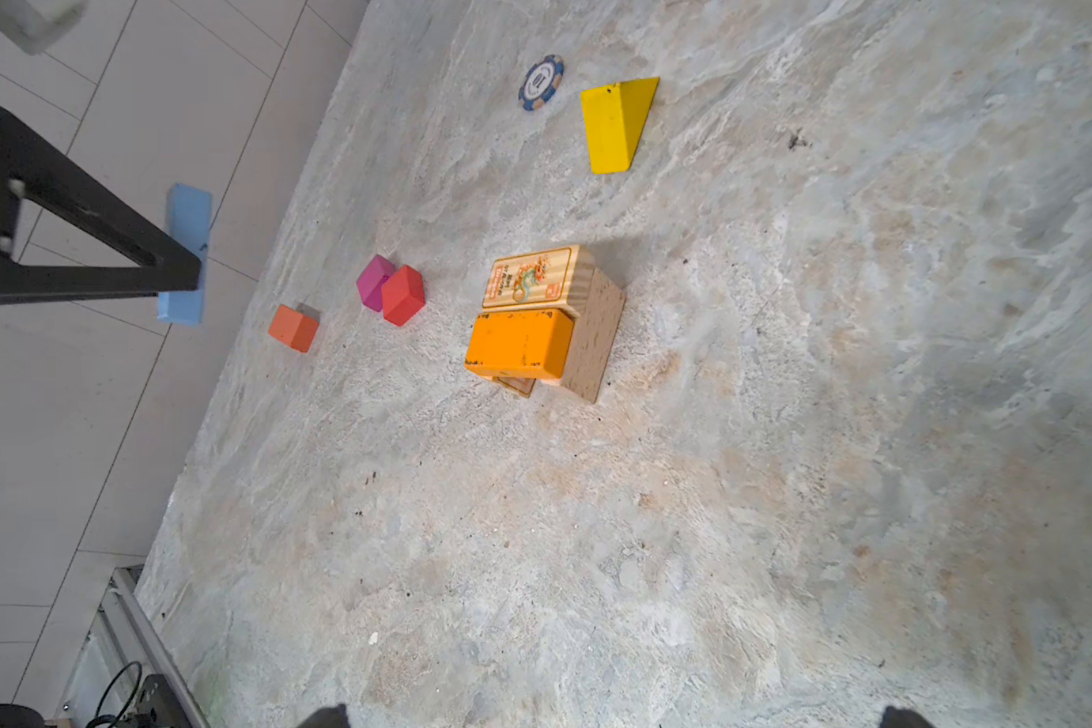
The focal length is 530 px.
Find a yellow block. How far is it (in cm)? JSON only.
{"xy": [614, 105], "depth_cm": 29.8}
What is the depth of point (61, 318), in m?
0.537
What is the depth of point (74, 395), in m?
0.556
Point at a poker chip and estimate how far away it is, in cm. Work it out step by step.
Position in the image: (546, 75)
Opposite edges: (526, 110), (555, 55)
Span in the image = √((555 - 526)² + (110 - 55)²) = 62 px
Actual span ≈ 4.2 cm
Distance = focal length · actual span / span in the image = 530 · 4.2 / 62 = 35.9 cm
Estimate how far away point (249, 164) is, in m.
0.628
